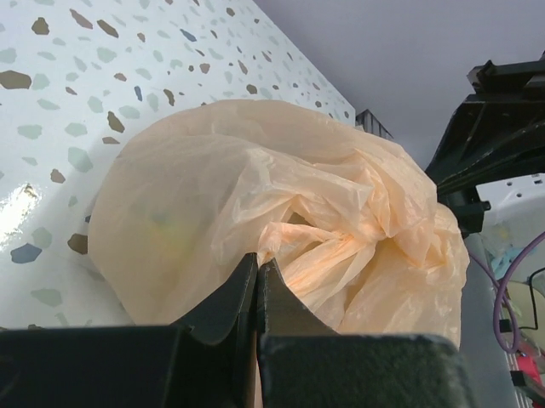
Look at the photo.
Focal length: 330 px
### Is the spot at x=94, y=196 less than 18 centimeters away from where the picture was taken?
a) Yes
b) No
b) No

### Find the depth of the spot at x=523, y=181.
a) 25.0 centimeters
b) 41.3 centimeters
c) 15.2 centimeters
b) 41.3 centimeters

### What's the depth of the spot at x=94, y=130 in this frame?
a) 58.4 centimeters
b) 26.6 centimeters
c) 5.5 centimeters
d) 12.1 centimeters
b) 26.6 centimeters

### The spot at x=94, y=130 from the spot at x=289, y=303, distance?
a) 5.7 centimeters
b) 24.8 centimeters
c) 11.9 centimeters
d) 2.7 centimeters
b) 24.8 centimeters

